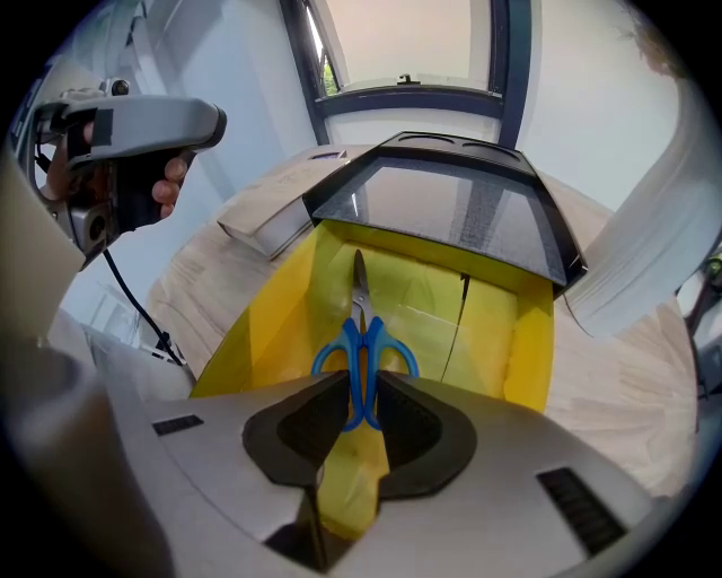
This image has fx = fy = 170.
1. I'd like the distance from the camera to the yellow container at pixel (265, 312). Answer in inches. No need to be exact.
5 in
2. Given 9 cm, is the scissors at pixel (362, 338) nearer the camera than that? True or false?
False
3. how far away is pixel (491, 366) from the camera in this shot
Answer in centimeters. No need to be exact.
10 cm
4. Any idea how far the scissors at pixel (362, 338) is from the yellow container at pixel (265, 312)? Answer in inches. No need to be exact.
3 in
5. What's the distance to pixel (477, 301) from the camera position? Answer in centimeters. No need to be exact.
13 cm
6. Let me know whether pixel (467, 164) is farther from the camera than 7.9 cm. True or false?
True
